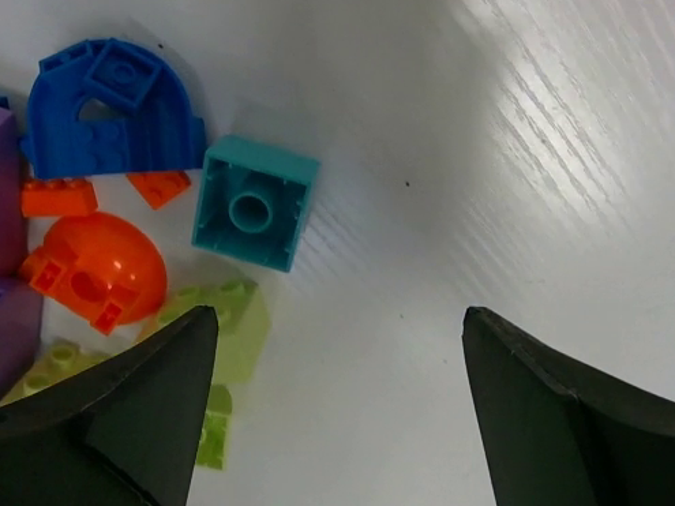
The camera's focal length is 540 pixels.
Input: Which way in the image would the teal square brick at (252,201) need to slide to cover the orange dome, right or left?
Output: Left
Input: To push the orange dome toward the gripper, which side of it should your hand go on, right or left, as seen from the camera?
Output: Left
